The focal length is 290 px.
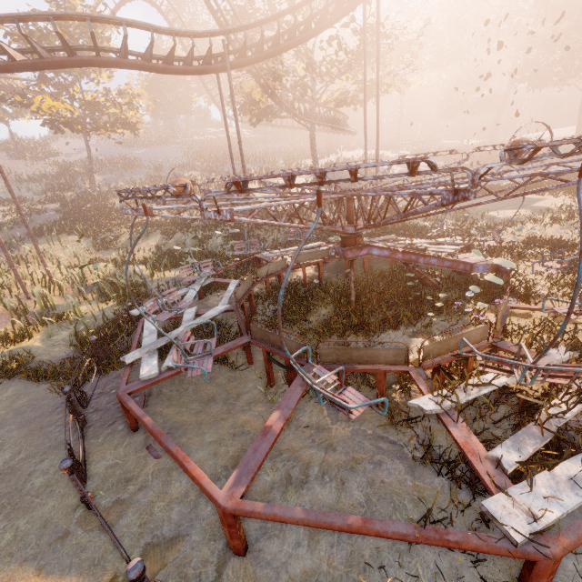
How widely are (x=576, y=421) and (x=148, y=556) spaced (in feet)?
21.2

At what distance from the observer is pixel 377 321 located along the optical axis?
7.90 meters

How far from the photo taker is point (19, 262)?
59.6ft

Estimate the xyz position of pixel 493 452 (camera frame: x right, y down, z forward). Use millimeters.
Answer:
(2391, 1908, 3439)

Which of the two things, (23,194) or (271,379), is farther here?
(23,194)

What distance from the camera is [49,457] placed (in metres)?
5.23

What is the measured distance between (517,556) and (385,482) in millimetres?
1617

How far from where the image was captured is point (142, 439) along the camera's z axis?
543 centimetres

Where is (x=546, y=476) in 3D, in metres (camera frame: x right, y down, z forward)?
(2.73, 1.99, 3.11)

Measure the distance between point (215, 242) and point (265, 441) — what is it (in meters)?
16.0

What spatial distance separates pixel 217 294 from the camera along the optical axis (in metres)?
11.0

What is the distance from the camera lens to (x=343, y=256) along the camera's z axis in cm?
762

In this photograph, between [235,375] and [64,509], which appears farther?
[235,375]

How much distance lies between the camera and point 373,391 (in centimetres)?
621

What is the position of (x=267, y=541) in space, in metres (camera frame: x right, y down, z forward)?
(-0.30, 3.20, 3.71)

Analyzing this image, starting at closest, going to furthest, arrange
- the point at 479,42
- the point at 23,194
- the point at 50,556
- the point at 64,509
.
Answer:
the point at 50,556
the point at 64,509
the point at 23,194
the point at 479,42

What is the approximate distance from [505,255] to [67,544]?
1441 centimetres

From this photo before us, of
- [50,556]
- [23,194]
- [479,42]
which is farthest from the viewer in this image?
[479,42]

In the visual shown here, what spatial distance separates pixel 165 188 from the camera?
3.26 meters

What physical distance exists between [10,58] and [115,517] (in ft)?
48.8

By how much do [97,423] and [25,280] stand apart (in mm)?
13084

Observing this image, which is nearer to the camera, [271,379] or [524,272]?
[271,379]

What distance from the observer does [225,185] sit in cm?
287
